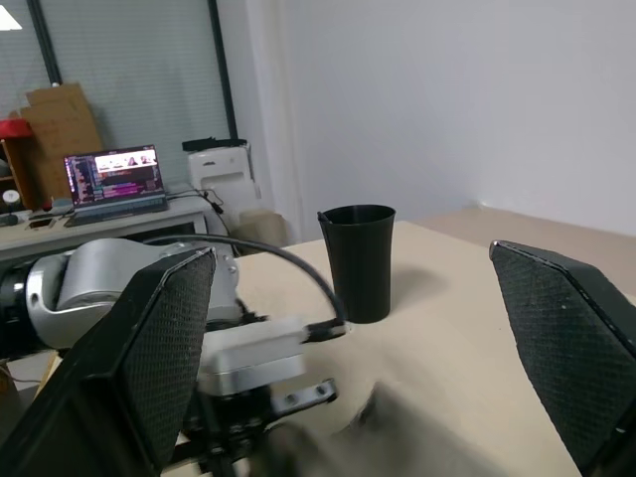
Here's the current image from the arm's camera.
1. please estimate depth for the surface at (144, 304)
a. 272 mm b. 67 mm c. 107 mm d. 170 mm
b. 67 mm
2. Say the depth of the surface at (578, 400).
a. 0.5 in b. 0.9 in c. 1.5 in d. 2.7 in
d. 2.7 in
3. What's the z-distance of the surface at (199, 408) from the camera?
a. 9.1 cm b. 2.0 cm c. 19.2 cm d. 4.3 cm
c. 19.2 cm
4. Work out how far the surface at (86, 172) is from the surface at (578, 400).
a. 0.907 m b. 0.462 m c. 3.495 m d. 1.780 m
d. 1.780 m
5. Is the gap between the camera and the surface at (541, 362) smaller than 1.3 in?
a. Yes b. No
b. No
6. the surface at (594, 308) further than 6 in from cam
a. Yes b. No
b. No
